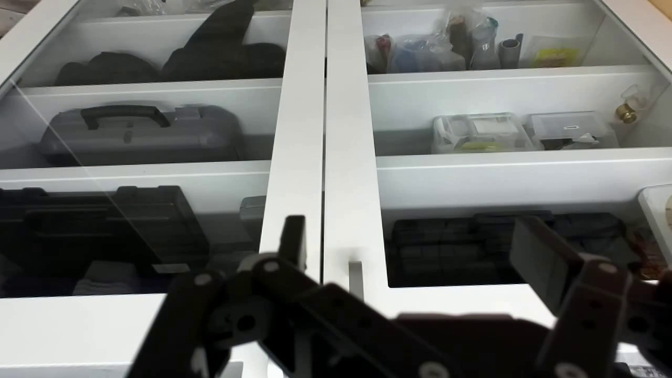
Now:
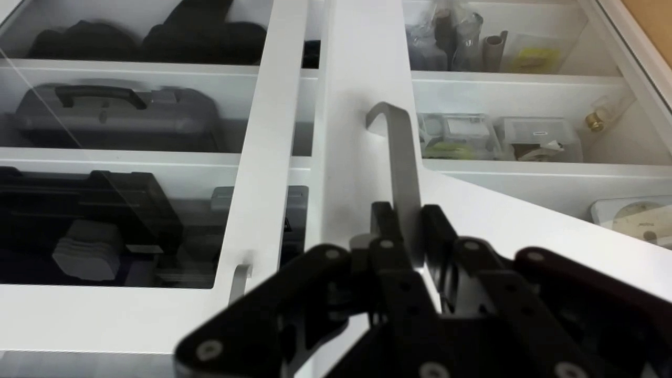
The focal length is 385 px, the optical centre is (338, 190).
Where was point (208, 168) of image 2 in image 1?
[236, 176]
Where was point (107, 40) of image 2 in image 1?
[128, 68]
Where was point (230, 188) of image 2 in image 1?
[260, 197]
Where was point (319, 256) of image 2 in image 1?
on the gripper
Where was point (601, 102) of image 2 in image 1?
[631, 92]
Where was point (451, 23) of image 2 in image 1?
[466, 29]
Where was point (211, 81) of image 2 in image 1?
[235, 95]
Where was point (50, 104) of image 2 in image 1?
[75, 128]
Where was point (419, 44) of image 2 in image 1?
[437, 50]
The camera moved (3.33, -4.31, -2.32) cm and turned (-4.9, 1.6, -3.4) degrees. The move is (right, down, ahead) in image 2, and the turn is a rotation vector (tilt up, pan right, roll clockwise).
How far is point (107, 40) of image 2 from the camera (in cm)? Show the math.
Same point in image 1: (128, 68)
Lens distortion: small
Without the rotation = (128, 68) rotated by (4.9, -1.6, 3.4) degrees = (116, 15)
Shift in y = 15 - 40 = -25 px
Pixels from centre = 15 - 190 = -175 px
Depth = (focal length · move down - pixels from centre · move ahead) / shift = (385 · (-4.31) - (-175) · (-2.32)) / (-25) = (-1659.35 - 406) / (-25) = -2065.35 / (-25) = 82.6 cm
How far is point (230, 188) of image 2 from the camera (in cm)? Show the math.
Same point in image 1: (260, 197)
Lens distortion: small
Without the rotation = (260, 197) rotated by (4.9, -1.6, 3.4) degrees = (249, 159)
Shift in y = 159 - 188 = -29 px
Pixels from centre = 159 - 190 = -31 px
Depth = (focal length · move down - pixels from centre · move ahead) / shift = (385 · (-4.31) - (-31) · (-2.32)) / (-29) = (-1659.35 - 71.92) / (-29) = -1731.27 / (-29) = 59.7 cm
